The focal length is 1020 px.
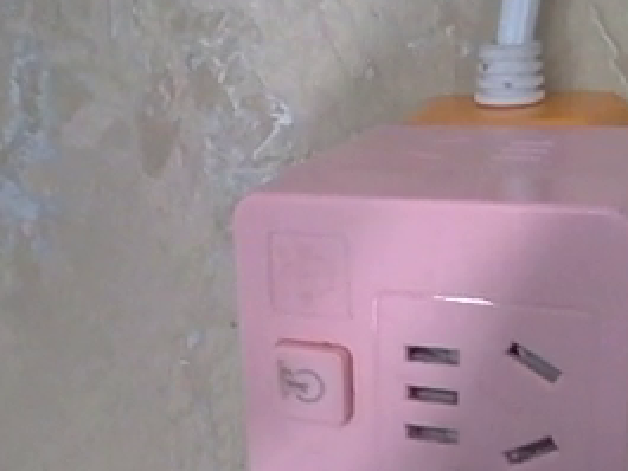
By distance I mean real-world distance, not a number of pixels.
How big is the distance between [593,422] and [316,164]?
0.197 ft

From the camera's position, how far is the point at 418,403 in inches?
5.91

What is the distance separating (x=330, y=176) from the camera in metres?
0.16

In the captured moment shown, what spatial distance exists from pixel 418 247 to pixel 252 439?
0.04 meters

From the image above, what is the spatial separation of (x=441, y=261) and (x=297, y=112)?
10.9 cm

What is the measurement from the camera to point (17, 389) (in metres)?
0.30

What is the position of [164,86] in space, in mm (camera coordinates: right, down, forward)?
(-38, -37, 256)

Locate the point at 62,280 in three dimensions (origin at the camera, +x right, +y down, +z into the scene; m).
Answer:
(-0.072, 0.013, 0.284)

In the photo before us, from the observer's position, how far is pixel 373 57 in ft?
0.77

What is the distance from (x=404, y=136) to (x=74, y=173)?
114 millimetres

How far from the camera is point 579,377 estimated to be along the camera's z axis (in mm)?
140

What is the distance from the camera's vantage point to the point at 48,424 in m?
0.30

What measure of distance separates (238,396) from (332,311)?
0.13 metres

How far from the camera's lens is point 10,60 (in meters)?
0.27

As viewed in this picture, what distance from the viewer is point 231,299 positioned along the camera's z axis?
266mm

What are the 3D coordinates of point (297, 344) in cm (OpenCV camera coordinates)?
(-0.3, 1.7, 15.6)

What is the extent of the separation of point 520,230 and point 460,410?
2.8 centimetres

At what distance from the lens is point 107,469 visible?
0.30m
